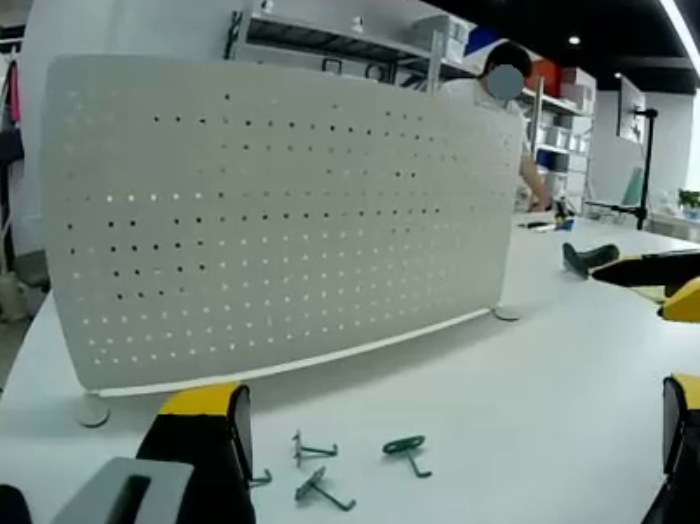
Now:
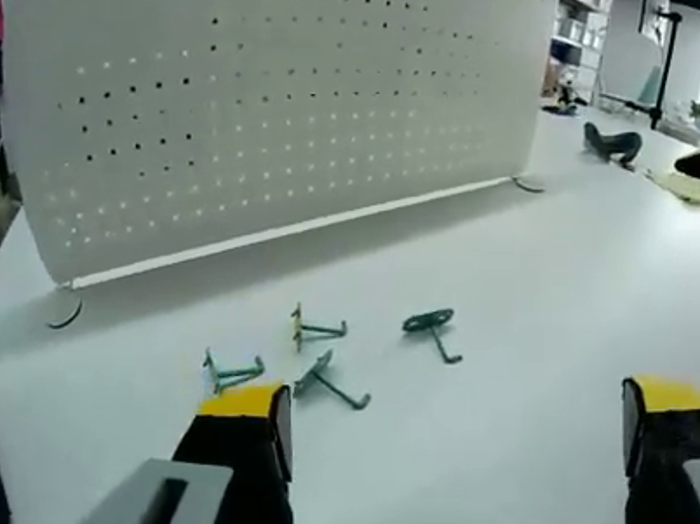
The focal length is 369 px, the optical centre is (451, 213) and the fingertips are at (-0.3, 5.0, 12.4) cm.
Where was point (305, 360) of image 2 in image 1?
[303, 473]
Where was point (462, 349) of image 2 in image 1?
[433, 466]
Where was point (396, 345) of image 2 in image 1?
[377, 463]
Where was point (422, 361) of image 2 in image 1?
[399, 476]
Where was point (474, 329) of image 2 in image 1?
[448, 450]
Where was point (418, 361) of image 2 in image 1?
[397, 476]
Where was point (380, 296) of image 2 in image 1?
[366, 425]
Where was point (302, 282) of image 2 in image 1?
[301, 412]
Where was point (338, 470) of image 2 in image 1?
out of view
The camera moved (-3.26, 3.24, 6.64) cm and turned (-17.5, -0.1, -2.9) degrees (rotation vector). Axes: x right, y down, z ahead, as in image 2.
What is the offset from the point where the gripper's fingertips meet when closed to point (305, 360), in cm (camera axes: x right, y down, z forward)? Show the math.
Same point in image 1: (303, 473)
Lens distortion: too large to triangulate
Depth ≈ 24.3 cm
Right of the camera ≈ -10.8 cm
Down from the camera ≈ 10.9 cm
Offset = (right, down, depth) − fingertips = (-10.8, 10.9, 24.3) − (-0.3, 5.0, 12.4) = (-10.5, 5.9, 11.9) cm
Between the fingers? no
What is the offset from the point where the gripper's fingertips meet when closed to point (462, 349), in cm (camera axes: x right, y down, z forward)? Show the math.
Same point in image 1: (433, 466)
Lens distortion: too large to triangulate
Depth ≈ 28.2 cm
Right of the camera ≈ 0.9 cm
Down from the camera ≈ 10.8 cm
Offset = (right, down, depth) − fingertips = (0.9, 10.8, 28.2) − (-0.3, 5.0, 12.4) = (1.2, 5.8, 15.8) cm
Between the fingers? no
